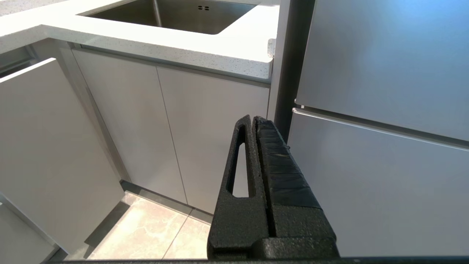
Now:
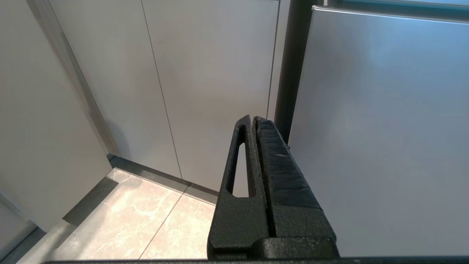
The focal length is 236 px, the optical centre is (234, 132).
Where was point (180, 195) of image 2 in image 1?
[186, 217]
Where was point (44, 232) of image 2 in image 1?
[66, 253]
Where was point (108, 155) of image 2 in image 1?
[120, 181]
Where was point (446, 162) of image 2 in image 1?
[397, 218]
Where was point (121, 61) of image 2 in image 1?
[137, 113]
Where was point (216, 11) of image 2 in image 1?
[218, 90]
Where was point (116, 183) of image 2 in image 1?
[128, 206]
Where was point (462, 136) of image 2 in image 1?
[404, 201]
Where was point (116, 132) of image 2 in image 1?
[129, 164]
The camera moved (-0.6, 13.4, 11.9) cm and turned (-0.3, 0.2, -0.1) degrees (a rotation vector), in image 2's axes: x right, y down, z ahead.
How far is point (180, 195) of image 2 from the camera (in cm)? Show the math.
Match in image 1: (186, 217)
Lens distortion: small
Corrected for the turn = (186, 217) rotated by (0.3, -0.2, 0.1) degrees = (185, 216)
Parallax in y = 216 - 195 = 21 px
Pixels from centre = 216 - 132 = 84 px
Depth = (focal length * move down - pixels from centre * move ahead) / parallax = (236 * 13.4 - 84 * 11.9) / 21 = (3162.4 - 999.6) / 21 = 2162.8 / 21 = 103.0 cm
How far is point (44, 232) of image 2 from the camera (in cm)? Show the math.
Match in image 1: (66, 253)
Lens distortion: small
Corrected for the turn = (66, 253) rotated by (0.3, -0.2, 0.1) degrees = (65, 251)
Parallax in x = 65 - 44 = 21 px
Pixels from centre = 65 - 234 = -169 px
Depth = (focal length * move right - pixels from centre * move ahead) / parallax = (236 * (-0.6) - (-169) * 11.9) / 21 = (-141.6 - (-2011.1)) / 21 = 1869.5 / 21 = 89.0 cm
